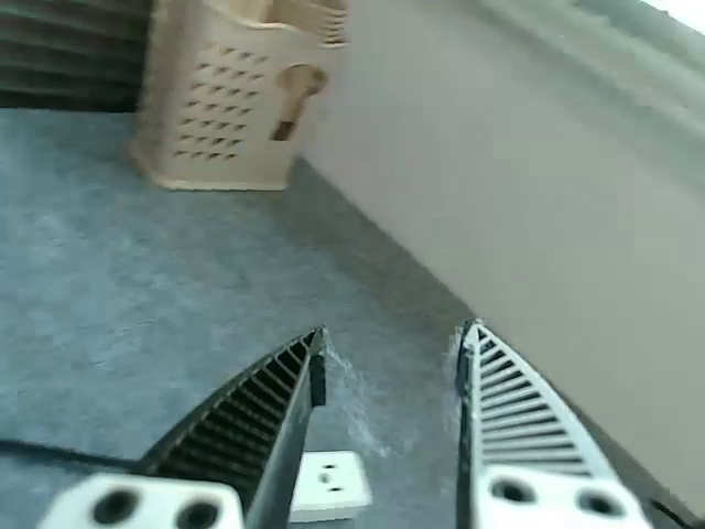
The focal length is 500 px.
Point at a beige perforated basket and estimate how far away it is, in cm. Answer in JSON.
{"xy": [230, 95], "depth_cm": 39.9}
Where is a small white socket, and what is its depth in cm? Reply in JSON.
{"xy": [326, 485], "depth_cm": 25.9}
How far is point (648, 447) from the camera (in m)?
0.433
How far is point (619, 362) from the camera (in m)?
0.434
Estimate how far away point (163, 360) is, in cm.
29.4
